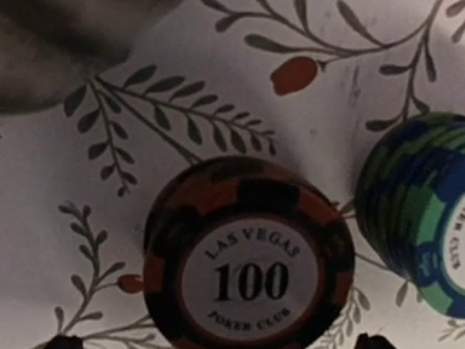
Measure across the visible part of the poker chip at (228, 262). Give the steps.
True size ≈ 3.9 cm
Opposite edges: (144, 262), (353, 262)
Apparent size = 353 - 144 = 209 px
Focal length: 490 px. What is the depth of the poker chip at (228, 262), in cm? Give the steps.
Distance from the camera = focal length × true size / apparent size = 490 × 3.9 / 209 = 9.1 cm
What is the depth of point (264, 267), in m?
0.085
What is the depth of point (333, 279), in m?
0.087
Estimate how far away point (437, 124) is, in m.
0.102
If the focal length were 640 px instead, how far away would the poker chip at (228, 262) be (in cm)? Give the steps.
Distance from the camera = focal length × true size / apparent size = 640 × 3.9 / 209 = 11.9 cm
